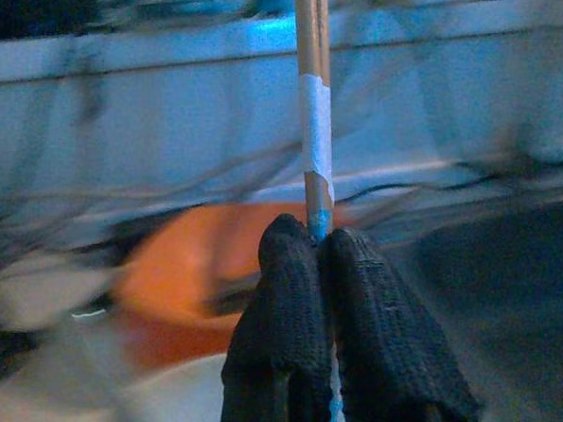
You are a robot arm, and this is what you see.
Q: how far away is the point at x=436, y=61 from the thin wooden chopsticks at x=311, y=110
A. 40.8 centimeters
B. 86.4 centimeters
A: A. 40.8 centimeters
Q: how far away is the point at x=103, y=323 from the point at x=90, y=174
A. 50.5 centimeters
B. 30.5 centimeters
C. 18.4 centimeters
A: C. 18.4 centimeters
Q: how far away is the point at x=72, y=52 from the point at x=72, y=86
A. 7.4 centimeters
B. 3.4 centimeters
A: B. 3.4 centimeters
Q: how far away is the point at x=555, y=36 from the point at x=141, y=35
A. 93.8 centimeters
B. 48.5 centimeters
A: B. 48.5 centimeters
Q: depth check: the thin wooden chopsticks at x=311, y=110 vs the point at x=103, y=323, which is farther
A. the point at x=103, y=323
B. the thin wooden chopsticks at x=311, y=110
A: A. the point at x=103, y=323
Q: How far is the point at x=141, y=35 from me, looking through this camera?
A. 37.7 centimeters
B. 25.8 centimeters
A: A. 37.7 centimeters
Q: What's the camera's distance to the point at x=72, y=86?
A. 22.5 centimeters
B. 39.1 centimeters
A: B. 39.1 centimeters
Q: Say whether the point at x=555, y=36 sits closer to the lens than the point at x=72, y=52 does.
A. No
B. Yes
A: A. No
